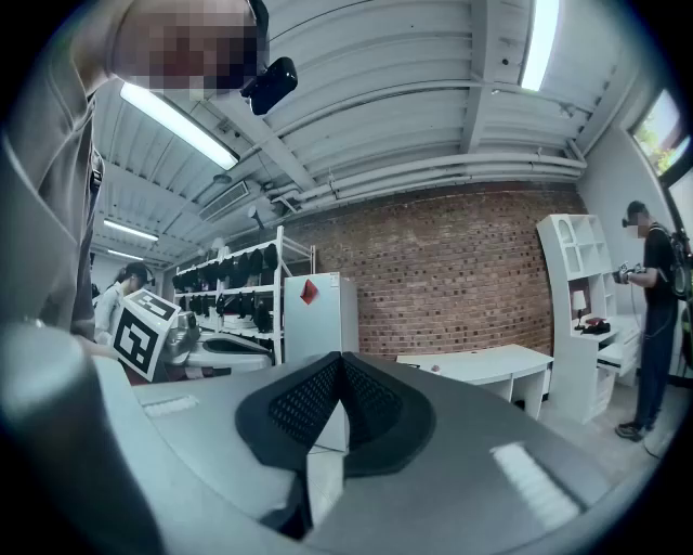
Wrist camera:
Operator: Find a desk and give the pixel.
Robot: [476, 366]
